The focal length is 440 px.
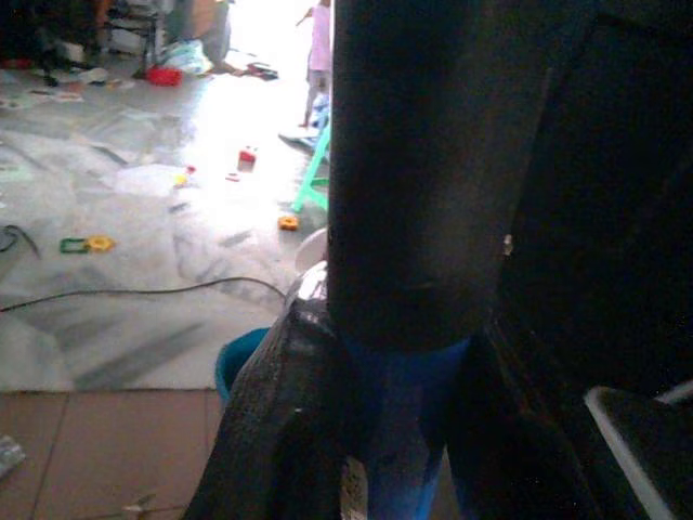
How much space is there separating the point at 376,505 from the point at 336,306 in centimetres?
4.1

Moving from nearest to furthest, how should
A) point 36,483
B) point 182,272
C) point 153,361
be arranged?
point 36,483 < point 153,361 < point 182,272

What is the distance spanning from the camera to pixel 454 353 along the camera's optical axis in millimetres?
64

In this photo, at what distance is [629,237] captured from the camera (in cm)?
86.0

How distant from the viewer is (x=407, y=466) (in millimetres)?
76

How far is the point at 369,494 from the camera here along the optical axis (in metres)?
0.08

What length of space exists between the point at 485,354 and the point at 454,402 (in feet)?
0.04

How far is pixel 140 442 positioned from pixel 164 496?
0.12 meters

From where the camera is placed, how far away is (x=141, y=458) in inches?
34.05

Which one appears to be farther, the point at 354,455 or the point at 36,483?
the point at 36,483

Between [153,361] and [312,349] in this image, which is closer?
[312,349]

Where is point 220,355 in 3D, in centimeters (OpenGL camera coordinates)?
(-24.6, -19.2, -82.7)

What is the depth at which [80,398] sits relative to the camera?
3.039 ft

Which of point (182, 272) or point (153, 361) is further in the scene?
point (182, 272)

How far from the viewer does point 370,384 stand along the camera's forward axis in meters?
0.07

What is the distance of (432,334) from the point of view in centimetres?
6.1

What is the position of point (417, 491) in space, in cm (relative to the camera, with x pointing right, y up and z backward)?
(1.2, -4.4, -8.2)

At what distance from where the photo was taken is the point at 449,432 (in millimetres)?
74

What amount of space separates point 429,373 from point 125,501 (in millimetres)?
956

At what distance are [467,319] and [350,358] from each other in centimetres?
1.8

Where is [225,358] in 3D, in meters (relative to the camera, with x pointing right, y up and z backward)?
(-0.238, -0.198, -0.838)

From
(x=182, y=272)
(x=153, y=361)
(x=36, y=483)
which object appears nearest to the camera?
(x=36, y=483)

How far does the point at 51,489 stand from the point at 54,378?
24.4 centimetres
